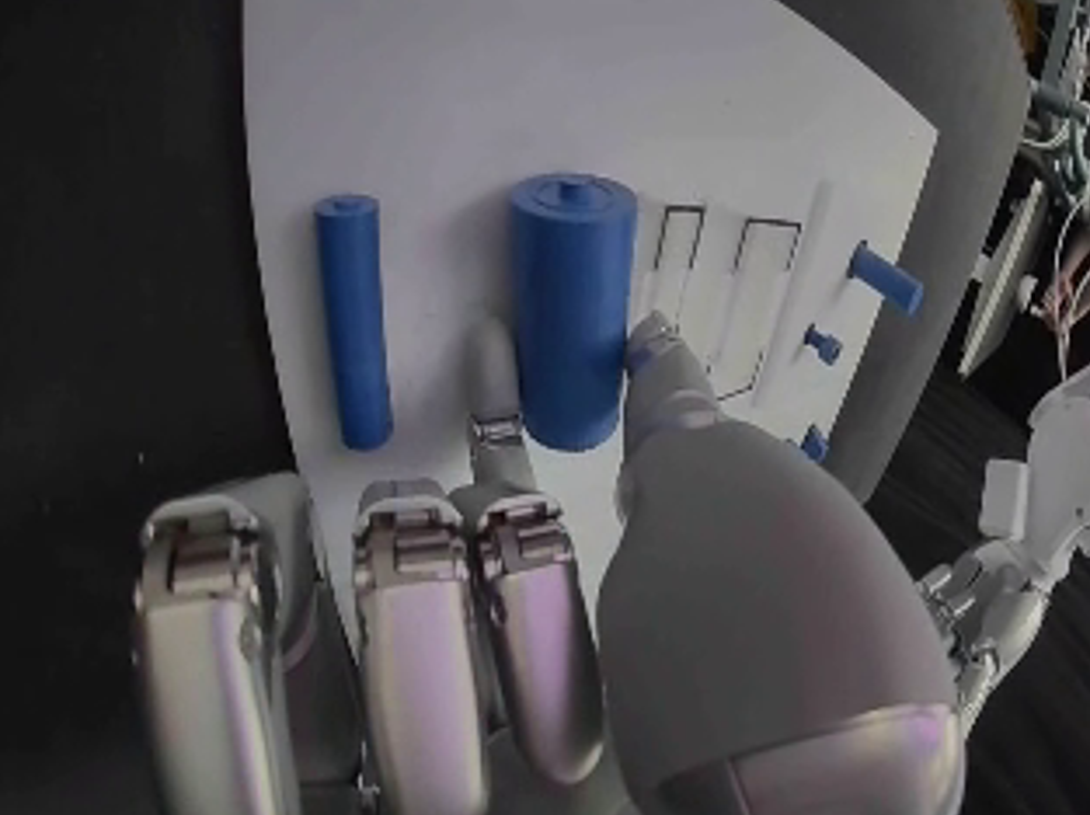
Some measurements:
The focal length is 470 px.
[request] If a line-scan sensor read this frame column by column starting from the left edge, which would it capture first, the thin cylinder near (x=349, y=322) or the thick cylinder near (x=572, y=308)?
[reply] the thin cylinder
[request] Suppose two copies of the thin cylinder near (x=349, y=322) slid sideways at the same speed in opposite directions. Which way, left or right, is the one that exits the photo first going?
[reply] left
